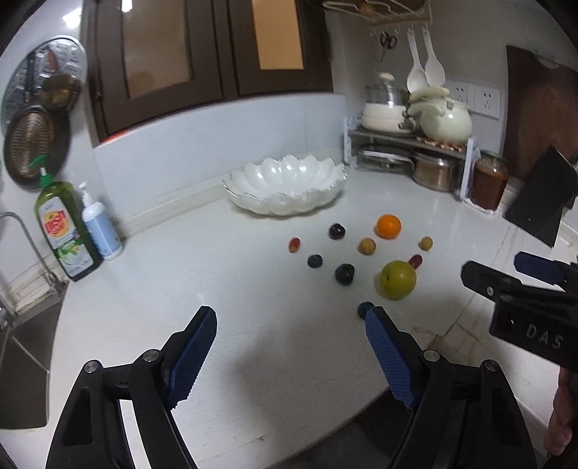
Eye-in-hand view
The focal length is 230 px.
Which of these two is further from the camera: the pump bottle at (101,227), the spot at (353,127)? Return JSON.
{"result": "spot at (353,127)"}
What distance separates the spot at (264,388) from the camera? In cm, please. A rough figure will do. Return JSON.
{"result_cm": 19}
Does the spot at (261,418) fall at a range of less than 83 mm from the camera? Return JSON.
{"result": false}
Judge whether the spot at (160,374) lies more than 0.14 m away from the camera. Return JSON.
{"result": false}
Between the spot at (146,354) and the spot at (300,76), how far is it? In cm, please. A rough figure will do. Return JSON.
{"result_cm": 81}
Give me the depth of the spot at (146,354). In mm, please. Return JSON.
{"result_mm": 66}
